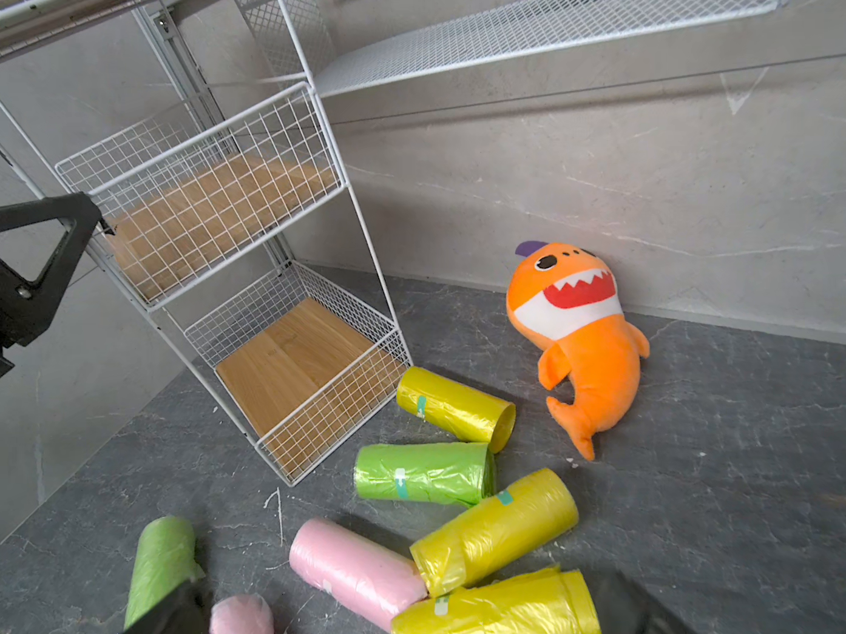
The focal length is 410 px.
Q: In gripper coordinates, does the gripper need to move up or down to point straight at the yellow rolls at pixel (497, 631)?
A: down
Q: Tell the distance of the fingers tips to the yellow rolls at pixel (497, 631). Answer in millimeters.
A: 228
